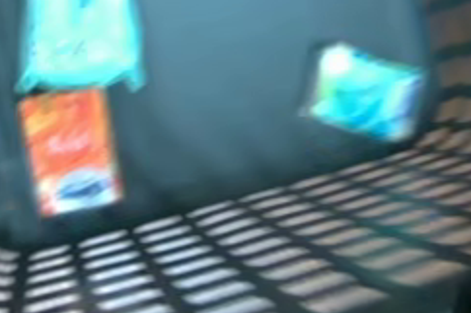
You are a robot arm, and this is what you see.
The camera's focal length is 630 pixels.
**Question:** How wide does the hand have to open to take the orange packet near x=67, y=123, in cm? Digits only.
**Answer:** 5.1

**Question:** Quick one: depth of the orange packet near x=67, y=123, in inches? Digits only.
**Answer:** 15.6

